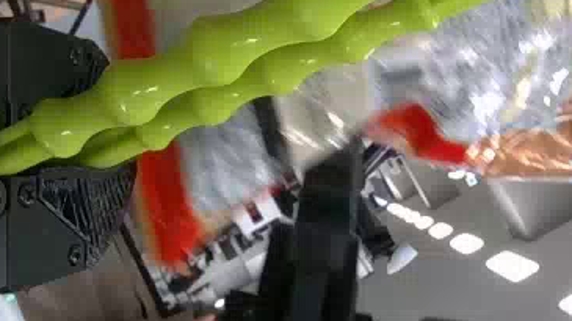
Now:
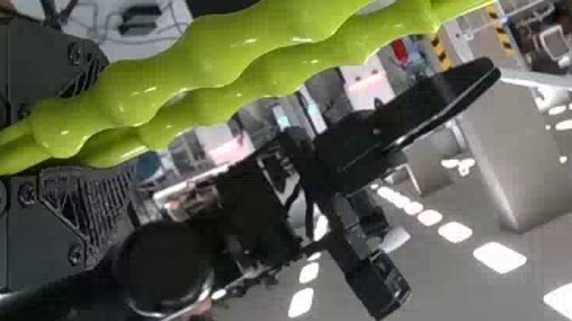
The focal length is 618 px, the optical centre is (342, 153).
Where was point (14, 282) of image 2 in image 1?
on the gripper
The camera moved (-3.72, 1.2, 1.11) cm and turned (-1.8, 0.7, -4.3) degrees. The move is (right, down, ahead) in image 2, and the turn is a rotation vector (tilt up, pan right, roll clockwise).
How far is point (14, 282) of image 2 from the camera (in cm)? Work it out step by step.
In image 1: it moves with the camera, so can't triangulate
Depth by eye ≈ 16.5 cm
